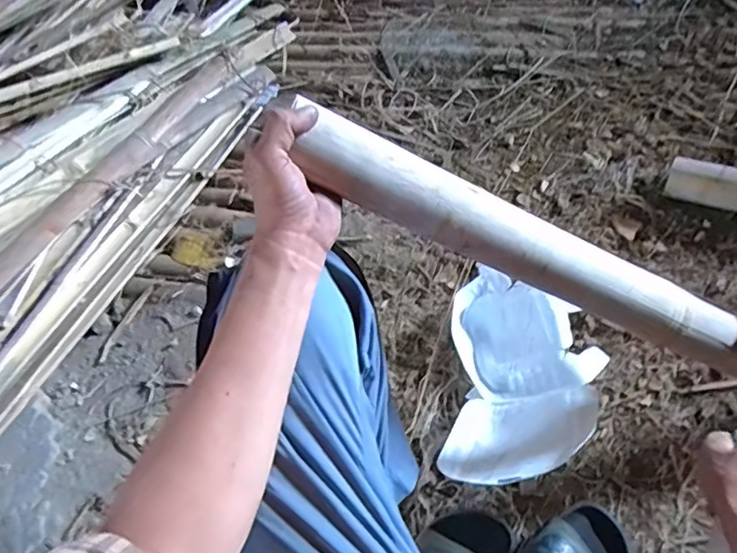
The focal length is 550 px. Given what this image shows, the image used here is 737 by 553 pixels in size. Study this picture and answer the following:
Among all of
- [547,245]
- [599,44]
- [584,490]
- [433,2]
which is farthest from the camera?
[433,2]

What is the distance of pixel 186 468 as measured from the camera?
0.410 meters

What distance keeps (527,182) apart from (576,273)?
1.888 ft

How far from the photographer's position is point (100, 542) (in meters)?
0.388

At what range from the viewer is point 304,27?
1.488m

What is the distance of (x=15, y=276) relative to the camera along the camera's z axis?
1.055m

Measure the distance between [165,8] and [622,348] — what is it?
1.396 meters

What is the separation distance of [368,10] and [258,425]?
1350mm

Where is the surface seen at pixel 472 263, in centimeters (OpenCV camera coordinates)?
(18.7, -2.3, 98.2)

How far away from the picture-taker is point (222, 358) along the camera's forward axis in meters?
0.433

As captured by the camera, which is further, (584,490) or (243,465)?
(584,490)

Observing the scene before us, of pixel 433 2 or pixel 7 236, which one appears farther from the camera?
pixel 433 2

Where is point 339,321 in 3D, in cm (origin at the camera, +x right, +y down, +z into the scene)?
(-2.6, 4.1, 50.1)

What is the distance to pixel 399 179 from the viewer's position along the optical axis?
486 millimetres

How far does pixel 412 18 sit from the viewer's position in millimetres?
1433

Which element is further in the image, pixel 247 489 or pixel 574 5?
pixel 574 5

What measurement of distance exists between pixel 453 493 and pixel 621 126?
79.9 centimetres

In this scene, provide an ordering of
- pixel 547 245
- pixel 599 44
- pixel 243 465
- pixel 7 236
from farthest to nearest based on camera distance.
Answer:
pixel 599 44 > pixel 7 236 > pixel 547 245 > pixel 243 465

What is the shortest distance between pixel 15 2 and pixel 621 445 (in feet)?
6.759

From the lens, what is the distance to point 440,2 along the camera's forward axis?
145.2 cm

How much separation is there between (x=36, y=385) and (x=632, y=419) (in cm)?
101.6

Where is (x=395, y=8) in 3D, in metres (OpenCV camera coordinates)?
(0.072, -0.714, 1.472)

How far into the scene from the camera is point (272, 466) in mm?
454
